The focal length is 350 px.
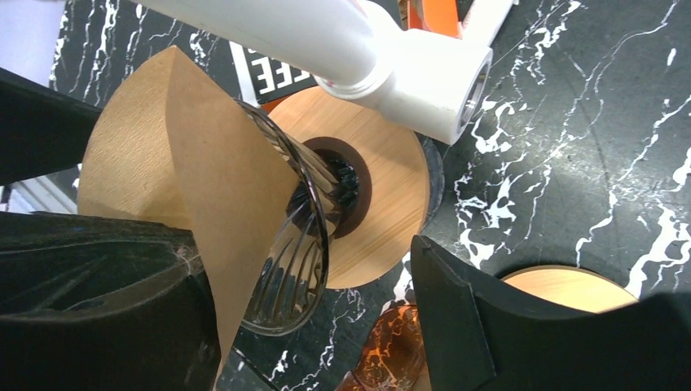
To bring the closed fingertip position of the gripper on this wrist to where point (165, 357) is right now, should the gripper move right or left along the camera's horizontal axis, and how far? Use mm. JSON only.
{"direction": "left", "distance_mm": 33}

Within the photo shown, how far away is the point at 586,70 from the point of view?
23.8 cm

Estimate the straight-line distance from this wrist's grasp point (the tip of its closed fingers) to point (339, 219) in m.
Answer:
0.053

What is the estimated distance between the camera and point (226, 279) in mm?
120

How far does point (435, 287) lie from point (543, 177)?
190 millimetres

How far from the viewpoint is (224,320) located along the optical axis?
0.115m

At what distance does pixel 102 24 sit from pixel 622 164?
1.894 ft

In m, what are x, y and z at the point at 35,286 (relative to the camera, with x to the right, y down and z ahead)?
(-0.094, 0.026, 0.106)

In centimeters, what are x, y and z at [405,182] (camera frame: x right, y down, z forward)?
(3.2, -0.9, 18.8)

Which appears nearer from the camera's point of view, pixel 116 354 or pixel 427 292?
pixel 116 354

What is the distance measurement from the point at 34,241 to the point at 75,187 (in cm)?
51.9

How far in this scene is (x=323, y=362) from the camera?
347mm

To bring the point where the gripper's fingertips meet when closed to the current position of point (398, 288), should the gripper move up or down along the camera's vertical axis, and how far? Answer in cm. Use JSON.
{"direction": "down", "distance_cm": 6.0}

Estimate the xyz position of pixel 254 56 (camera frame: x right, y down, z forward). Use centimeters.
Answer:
(-7.4, -11.5, 28.4)

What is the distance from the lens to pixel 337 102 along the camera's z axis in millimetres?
200

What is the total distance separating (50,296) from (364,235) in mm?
138

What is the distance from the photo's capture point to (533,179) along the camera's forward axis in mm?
257

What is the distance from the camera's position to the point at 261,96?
0.289 metres

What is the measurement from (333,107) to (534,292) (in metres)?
0.182

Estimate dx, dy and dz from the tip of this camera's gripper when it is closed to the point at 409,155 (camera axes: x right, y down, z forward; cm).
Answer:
(4.1, -4.0, 3.7)

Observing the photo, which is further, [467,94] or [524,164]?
[524,164]

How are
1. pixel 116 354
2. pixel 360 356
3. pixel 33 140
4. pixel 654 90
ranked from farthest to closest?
pixel 360 356 → pixel 654 90 → pixel 33 140 → pixel 116 354

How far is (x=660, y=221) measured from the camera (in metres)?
0.227

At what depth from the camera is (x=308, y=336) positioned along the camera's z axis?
0.352m

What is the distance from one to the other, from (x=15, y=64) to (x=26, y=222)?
23.22 inches

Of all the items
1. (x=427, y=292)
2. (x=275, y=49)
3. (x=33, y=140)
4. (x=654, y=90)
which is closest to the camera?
(x=275, y=49)

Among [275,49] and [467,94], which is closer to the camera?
[275,49]
